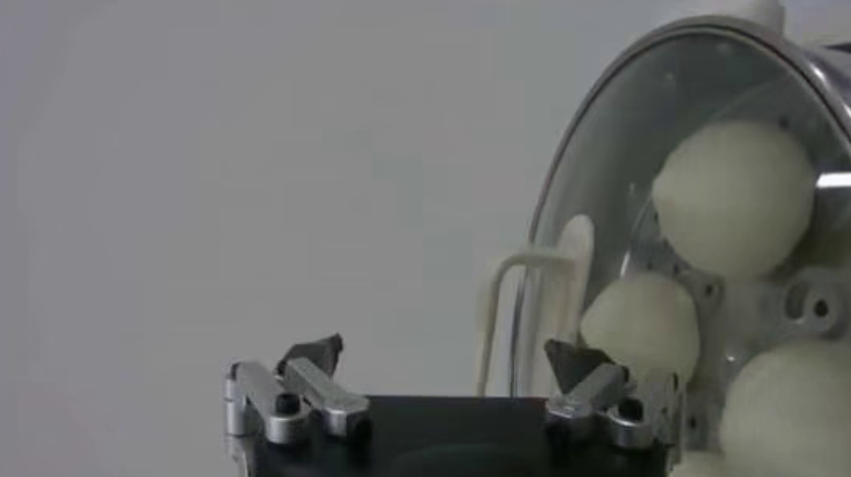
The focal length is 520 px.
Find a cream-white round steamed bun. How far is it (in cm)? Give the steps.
Position in the image: (736, 179)
Edges: (733, 122), (733, 277)
Span in the image = 277 - 122 = 155 px
Real span ≈ 7.5 cm
Depth = focal length × real span / span in the image = 520 × 7.5 / 155 = 25.2 cm
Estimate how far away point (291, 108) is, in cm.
56.8
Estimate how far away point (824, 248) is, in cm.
21.8
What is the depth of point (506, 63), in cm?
58.5
